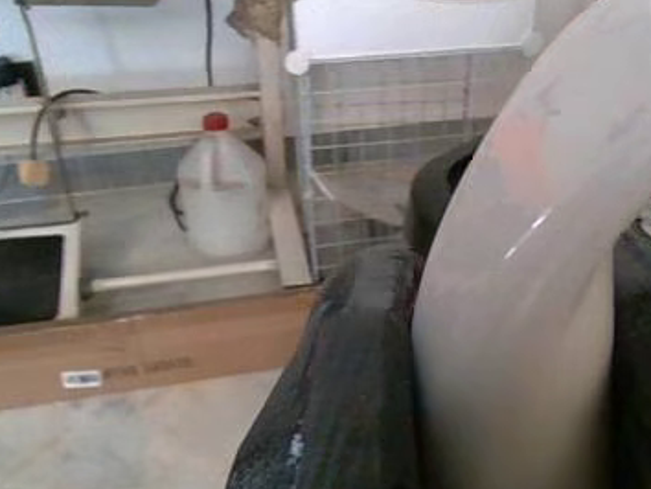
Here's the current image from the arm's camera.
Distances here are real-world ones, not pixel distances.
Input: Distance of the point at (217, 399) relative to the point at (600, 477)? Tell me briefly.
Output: 97.6 centimeters
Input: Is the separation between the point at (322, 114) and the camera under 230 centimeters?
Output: yes
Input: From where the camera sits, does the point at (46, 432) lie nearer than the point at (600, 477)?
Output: no
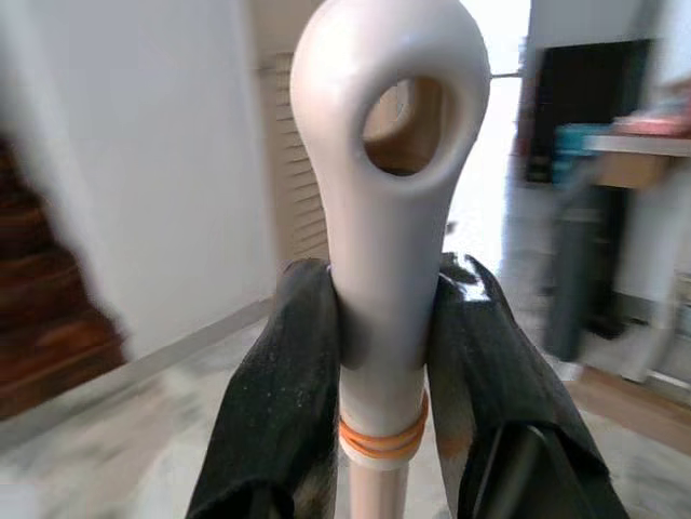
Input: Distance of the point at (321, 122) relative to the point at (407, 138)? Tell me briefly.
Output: 1.6 centimeters
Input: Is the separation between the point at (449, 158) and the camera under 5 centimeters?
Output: no
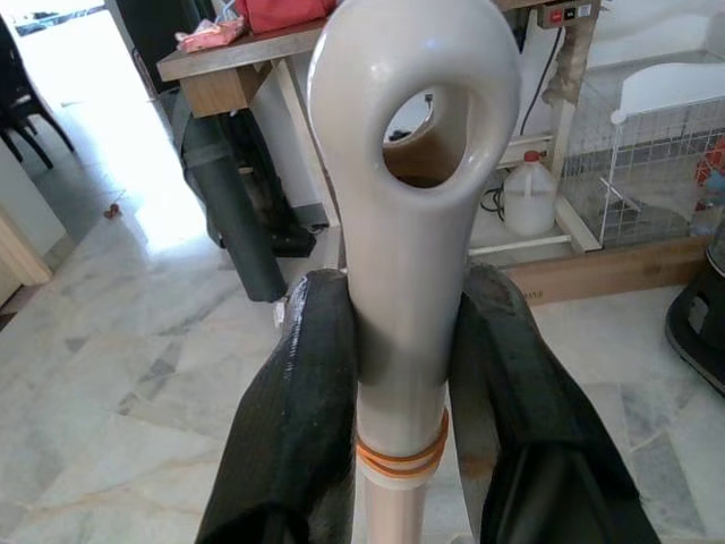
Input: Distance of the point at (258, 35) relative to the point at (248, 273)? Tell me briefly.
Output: 59.5 centimeters
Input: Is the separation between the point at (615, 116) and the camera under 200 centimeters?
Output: yes
